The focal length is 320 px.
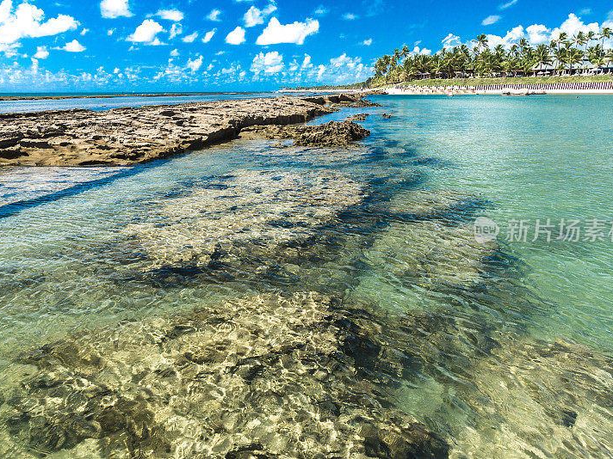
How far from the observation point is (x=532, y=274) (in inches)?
293

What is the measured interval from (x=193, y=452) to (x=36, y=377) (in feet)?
9.63

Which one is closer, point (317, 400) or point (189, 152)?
point (317, 400)

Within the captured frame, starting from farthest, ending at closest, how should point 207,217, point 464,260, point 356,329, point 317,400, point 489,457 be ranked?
point 207,217 > point 464,260 > point 356,329 > point 317,400 > point 489,457

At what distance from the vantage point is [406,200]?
12.9 meters

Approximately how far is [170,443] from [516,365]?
5.08 metres

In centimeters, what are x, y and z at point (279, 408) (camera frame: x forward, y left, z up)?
(445, 36, -245)

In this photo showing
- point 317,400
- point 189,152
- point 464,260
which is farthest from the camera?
point 189,152

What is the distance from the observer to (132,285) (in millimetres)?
7465

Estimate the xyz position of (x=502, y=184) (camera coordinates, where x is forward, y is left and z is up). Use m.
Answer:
(14.43, -8.95, 2.06)

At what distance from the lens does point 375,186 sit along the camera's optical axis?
15.0 metres

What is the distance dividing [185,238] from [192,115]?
30062 millimetres

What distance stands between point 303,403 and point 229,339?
1.85 meters

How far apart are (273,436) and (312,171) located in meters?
15.4

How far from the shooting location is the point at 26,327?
20.4ft

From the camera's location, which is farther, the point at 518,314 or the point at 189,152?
the point at 189,152

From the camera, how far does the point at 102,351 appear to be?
217 inches

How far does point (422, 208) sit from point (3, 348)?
1168 cm

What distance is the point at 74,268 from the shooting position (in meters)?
8.24

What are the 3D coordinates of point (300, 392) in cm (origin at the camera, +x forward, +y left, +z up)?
(469, 7, -235)

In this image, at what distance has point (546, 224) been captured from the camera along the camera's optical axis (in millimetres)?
9993

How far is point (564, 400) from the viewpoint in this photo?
14.5 ft

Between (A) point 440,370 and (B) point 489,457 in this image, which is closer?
(B) point 489,457
